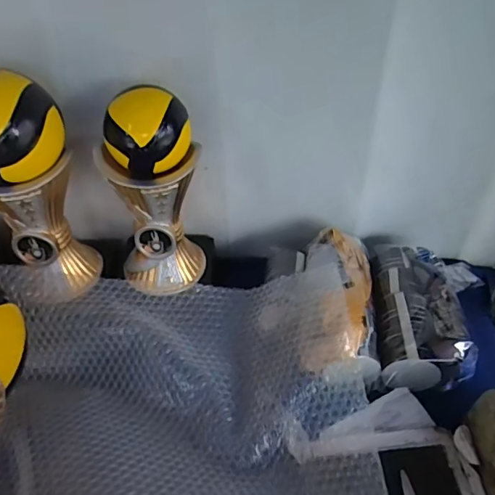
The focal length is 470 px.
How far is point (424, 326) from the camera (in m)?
0.648
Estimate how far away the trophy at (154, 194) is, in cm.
62.9
